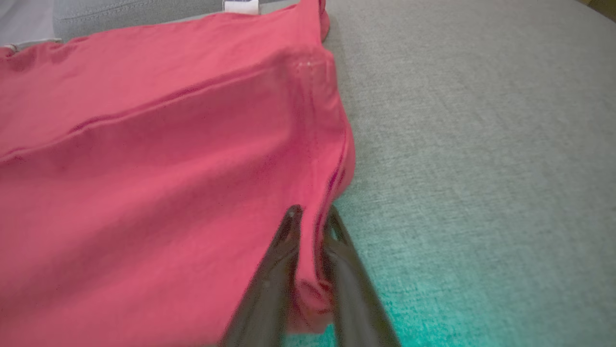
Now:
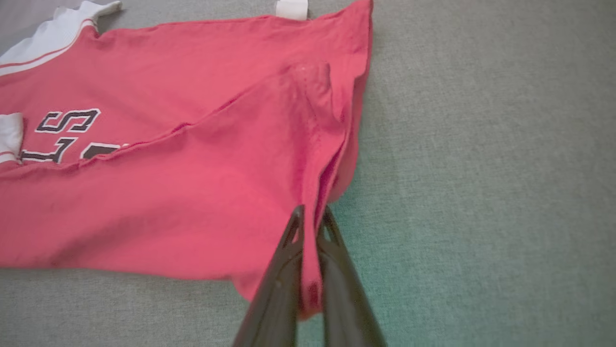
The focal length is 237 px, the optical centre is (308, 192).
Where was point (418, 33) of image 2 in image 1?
[533, 199]
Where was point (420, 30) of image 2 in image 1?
[533, 192]
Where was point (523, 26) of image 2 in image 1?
out of view
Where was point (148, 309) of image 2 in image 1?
out of view
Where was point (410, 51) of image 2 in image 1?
[531, 240]
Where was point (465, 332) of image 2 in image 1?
out of view
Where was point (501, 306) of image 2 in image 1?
out of view
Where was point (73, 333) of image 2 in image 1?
out of view
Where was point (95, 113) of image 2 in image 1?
out of view
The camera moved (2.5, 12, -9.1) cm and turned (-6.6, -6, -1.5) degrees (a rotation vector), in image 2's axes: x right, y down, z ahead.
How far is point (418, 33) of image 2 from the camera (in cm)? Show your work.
Match in image 1: (533, 199)
Lens distortion: too large to triangulate
Depth ≈ 18.3 cm
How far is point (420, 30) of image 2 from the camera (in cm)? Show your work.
Match in image 1: (533, 192)
Lens distortion: too large to triangulate
Depth ≈ 18.4 cm
